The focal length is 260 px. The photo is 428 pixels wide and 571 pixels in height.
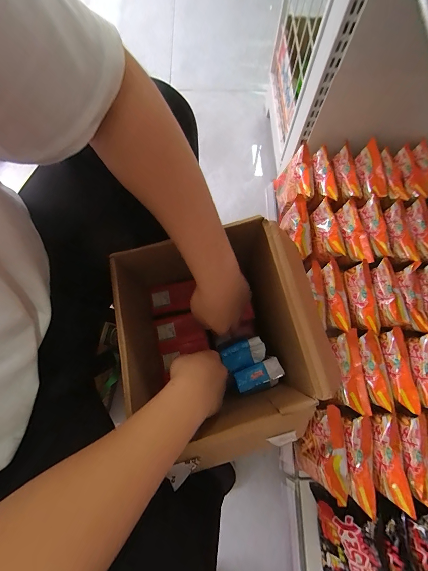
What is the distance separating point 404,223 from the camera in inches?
20.83

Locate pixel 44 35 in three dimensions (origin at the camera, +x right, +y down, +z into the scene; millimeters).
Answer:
(-120, -178, 188)

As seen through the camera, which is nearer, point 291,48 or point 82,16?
point 82,16

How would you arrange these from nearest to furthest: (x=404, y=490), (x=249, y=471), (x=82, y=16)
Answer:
(x=82, y=16) < (x=404, y=490) < (x=249, y=471)

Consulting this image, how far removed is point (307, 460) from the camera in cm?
44.8

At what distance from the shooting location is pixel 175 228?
329mm

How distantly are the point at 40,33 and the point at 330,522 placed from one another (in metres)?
0.731

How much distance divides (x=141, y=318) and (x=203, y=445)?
289 millimetres

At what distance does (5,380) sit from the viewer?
256mm

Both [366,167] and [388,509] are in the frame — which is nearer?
[388,509]

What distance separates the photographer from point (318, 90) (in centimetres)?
48.8

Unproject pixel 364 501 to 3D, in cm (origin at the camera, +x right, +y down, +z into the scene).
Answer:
(23.7, 33.7, 40.4)

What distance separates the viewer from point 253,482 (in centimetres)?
61.9

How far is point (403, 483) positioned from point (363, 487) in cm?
6.4

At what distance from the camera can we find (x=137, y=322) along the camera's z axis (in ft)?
1.784

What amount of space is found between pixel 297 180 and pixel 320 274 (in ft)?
0.713

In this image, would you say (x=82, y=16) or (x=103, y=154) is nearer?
(x=82, y=16)

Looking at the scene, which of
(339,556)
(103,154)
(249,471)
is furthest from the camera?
(249,471)

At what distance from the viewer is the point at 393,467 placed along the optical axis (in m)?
0.412

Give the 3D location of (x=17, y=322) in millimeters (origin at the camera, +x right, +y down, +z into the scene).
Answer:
(-189, 35, 265)

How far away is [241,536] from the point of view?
60.6cm

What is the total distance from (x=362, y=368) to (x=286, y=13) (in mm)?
807

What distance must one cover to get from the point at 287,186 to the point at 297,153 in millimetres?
74
